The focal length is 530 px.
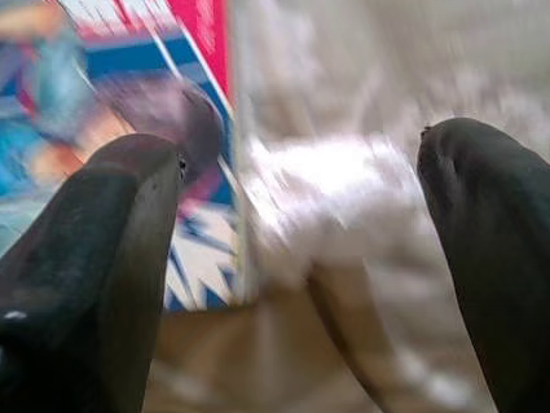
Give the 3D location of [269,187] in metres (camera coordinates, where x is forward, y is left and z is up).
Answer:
(0.157, 0.001, 0.006)

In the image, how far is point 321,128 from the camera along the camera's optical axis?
0.163 meters

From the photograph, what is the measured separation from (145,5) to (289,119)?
0.060 metres

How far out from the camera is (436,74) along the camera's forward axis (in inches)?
6.51

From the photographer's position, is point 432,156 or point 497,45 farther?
point 497,45

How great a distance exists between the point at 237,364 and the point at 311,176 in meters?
0.066

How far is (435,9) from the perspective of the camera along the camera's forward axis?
0.168 meters

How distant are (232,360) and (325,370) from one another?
31 millimetres

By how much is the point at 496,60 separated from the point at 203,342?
13.0cm

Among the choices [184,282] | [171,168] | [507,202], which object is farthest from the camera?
[184,282]

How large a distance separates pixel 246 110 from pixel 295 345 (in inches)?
3.05

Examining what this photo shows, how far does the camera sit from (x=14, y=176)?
167 mm

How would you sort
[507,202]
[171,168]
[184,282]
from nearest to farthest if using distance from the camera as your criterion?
[507,202]
[171,168]
[184,282]

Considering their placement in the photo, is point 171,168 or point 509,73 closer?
point 171,168

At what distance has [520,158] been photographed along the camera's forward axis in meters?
0.071

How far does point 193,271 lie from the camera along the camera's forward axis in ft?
0.497

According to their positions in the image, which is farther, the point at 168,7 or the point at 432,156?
the point at 168,7

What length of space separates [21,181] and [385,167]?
114 millimetres

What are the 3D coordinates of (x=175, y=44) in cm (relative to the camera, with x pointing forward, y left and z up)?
(16.7, 3.1, 5.1)

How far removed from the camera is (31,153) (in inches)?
6.58

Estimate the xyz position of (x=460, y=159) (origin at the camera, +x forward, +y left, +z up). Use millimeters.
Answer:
(79, -29, 7)

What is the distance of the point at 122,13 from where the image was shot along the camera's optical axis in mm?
172

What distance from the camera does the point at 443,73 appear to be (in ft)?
0.541
